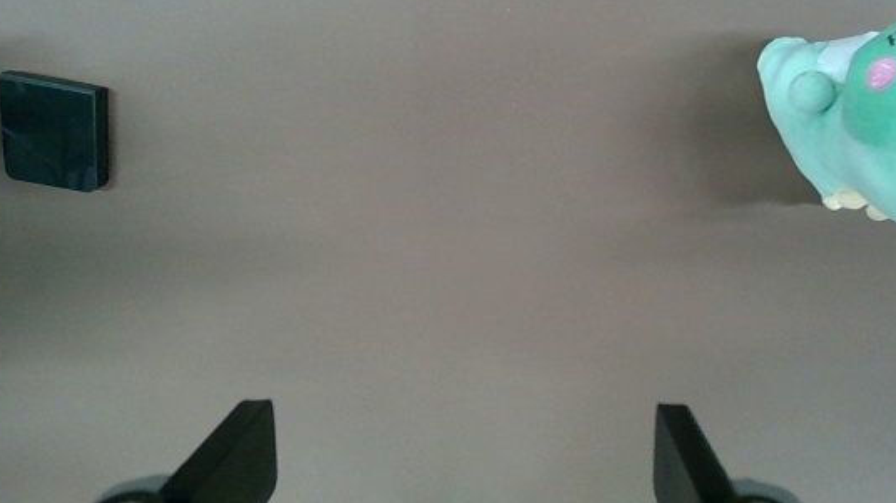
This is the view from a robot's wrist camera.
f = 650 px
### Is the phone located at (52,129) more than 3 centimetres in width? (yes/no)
Yes.

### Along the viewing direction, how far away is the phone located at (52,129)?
Around 49.0 centimetres.

